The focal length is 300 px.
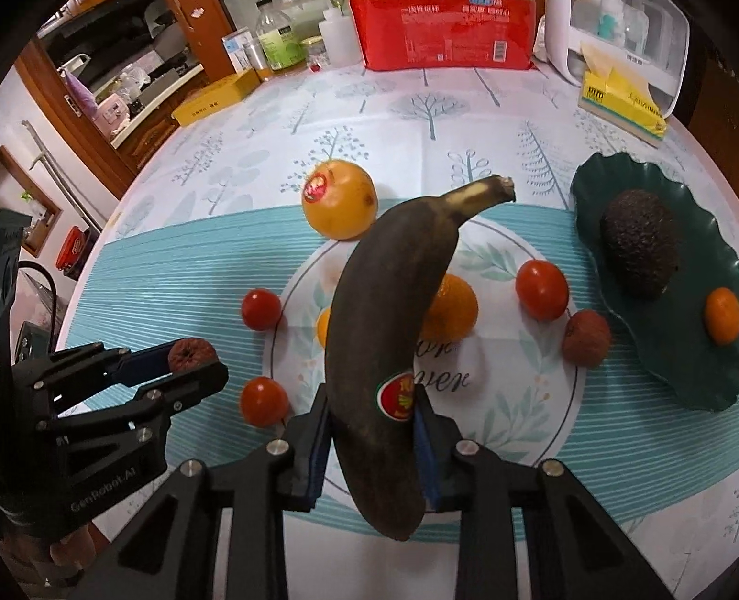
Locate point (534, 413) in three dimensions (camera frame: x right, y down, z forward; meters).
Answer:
(0.092, 0.062, 0.134)

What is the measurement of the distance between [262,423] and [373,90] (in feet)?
1.365

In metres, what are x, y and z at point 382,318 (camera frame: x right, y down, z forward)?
(0.004, 0.006, 0.089)

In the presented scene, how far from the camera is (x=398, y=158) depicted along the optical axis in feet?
0.807

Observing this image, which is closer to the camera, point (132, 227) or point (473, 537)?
point (473, 537)

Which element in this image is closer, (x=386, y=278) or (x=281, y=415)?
(x=386, y=278)

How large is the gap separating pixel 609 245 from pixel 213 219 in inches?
13.29

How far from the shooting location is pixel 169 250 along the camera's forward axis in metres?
0.258

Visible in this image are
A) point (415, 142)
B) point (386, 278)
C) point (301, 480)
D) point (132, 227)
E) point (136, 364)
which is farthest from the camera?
point (132, 227)

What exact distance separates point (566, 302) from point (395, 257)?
11.5 centimetres

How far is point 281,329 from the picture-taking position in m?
0.187

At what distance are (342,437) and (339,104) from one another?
389 mm

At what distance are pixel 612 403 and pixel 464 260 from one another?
136 millimetres

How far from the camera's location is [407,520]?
3.63 inches

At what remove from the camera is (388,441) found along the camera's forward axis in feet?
0.295

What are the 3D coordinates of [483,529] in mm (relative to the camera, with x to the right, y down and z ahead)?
(24, 48, 44)

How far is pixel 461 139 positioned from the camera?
24.7cm

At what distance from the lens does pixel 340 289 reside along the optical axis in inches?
3.83

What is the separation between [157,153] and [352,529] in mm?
697

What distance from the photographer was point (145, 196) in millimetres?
347

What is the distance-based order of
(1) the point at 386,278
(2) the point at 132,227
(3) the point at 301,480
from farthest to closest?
1. (2) the point at 132,227
2. (1) the point at 386,278
3. (3) the point at 301,480

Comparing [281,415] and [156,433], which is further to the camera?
[281,415]

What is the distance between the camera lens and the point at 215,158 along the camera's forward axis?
0.328 m
